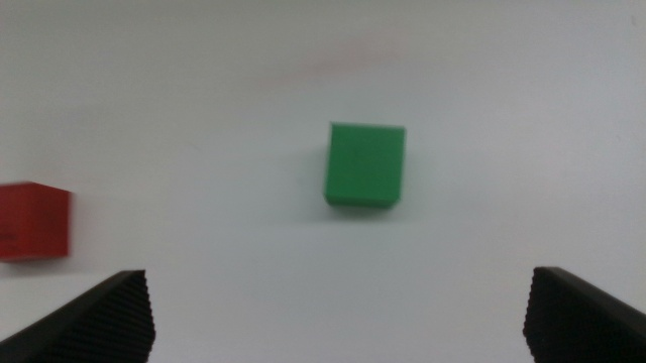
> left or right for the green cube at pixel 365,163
right
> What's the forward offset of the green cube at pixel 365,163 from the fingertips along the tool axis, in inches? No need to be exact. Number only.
7
